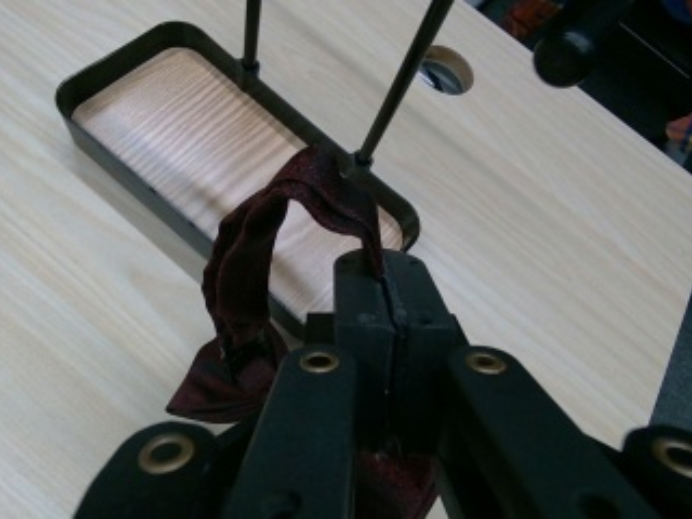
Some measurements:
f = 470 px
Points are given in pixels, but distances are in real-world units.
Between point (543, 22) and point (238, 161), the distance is 110 centimeters.
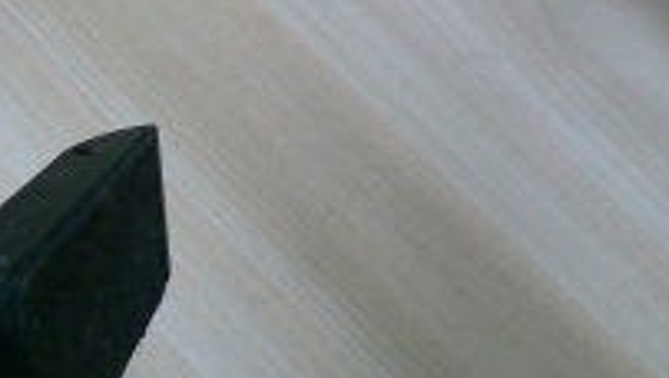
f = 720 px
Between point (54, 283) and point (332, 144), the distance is 13 centimeters.
